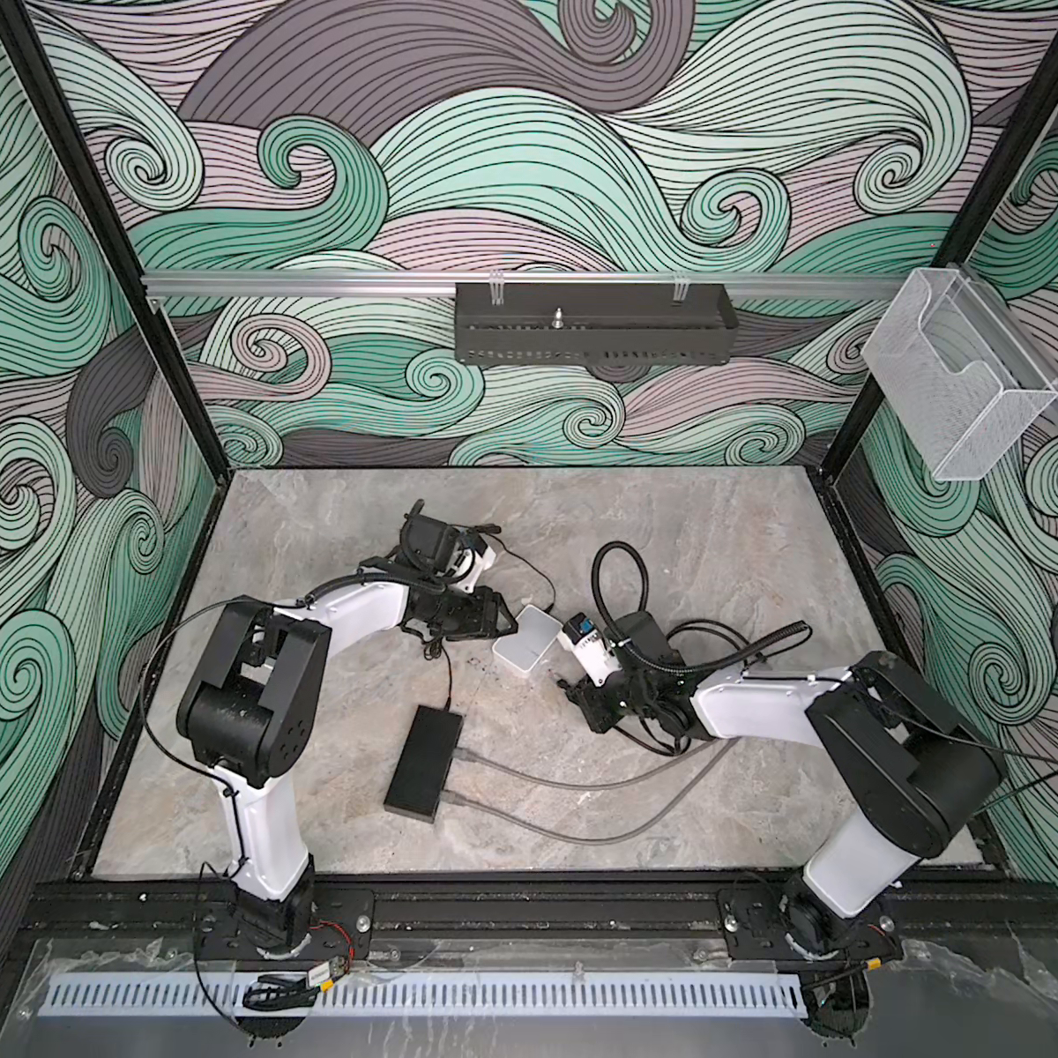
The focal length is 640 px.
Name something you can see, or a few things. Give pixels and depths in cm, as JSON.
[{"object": "grey ethernet cable", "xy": [466, 755], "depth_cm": 87.3}, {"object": "white slotted cable duct", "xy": [63, 994], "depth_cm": 70.4}]
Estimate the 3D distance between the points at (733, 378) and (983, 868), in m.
0.796
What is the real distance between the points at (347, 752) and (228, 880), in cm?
25.8
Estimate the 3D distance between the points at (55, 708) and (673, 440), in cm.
108.0
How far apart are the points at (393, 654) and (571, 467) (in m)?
0.521
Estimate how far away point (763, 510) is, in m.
1.187
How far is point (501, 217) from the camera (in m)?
0.921
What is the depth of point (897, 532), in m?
1.096
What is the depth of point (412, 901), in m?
0.775
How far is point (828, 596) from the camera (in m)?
1.071
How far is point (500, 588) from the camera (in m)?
1.073
